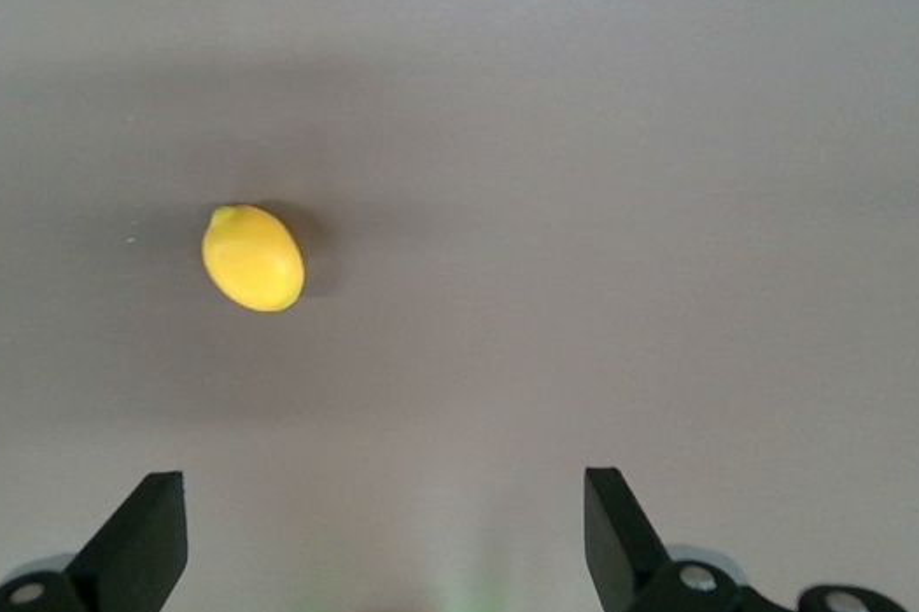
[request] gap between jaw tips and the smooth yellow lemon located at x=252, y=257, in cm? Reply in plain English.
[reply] Straight-line range from the fingertips to the smooth yellow lemon located at x=252, y=257: 35.0 centimetres.
